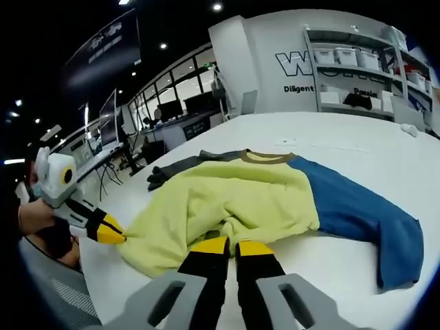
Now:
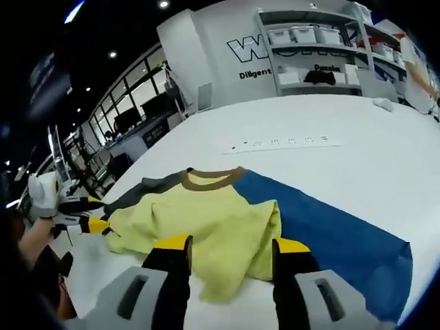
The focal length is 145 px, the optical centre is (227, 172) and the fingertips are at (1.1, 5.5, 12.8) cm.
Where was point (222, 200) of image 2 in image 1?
[278, 171]
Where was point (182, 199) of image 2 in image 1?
[243, 167]
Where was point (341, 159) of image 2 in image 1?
[368, 160]
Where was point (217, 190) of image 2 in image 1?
[273, 164]
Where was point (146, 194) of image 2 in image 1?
[206, 161]
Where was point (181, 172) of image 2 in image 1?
[240, 151]
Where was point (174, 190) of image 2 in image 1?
[235, 162]
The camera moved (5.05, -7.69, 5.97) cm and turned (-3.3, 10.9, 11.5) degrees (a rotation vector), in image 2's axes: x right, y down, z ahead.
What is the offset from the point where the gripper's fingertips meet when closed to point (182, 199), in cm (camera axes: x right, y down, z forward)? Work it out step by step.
Same point in image 1: (243, 167)
Lens distortion: small
Without the rotation = (243, 167) rotated by (3.3, -10.9, -11.5) degrees = (213, 158)
Shift in y = 158 - 199 = -41 px
Pixels from centre = 158 - 172 = -14 px
Depth = (focal length · move down - pixels from centre · move ahead) / shift = (145 · (-7.69) - (-14) · 5.97) / (-41) = (-1115.05 - (-83.58)) / (-41) = -1031.47 / (-41) = 25.2 cm
Right of the camera ≈ -8.2 cm
Down from the camera ≈ 5.1 cm
From the fingertips = (right, down, depth) - fingertips = (-8.2, 5.1, 25.2) - (1.1, 5.5, 12.8) = (-9.3, -0.4, 12.4) cm
Between the fingers? no
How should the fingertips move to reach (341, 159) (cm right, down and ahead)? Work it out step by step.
Same point in image 1: (368, 160)
Lens distortion: too large to triangulate
Depth ≈ 21.3 cm
Right of the camera ≈ 21.5 cm
Down from the camera ≈ -2.3 cm
From the fingertips = (right, down, depth) - fingertips = (21.5, -2.3, 21.3) - (1.1, 5.5, 12.8) = (20.4, -7.8, 8.5) cm
Between the fingers? no
